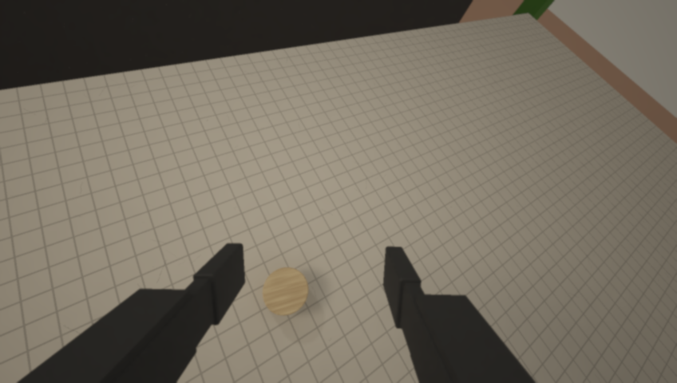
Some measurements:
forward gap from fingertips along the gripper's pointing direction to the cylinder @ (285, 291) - 9.1 centimetres.
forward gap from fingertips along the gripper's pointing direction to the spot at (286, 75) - 29.9 centimetres.
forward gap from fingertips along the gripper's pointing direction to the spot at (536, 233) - 22.6 centimetres.
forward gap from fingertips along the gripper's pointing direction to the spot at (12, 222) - 10.3 centimetres.
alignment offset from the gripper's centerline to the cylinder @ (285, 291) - Left 3.6 centimetres, then down 7.5 centimetres.
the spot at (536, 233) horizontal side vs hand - Right.
